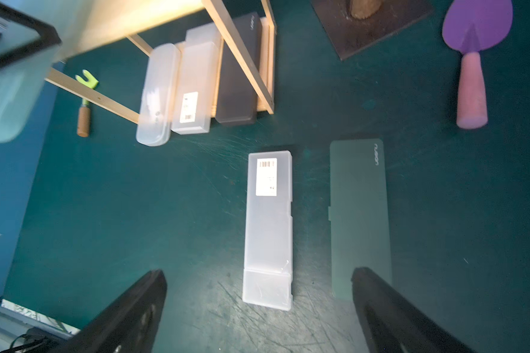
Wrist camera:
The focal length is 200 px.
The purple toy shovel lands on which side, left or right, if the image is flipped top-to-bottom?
Right.

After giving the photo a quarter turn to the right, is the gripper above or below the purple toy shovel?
Above.

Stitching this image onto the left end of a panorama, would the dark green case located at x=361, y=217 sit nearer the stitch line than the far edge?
Yes.

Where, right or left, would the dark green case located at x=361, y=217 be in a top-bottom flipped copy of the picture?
Right.

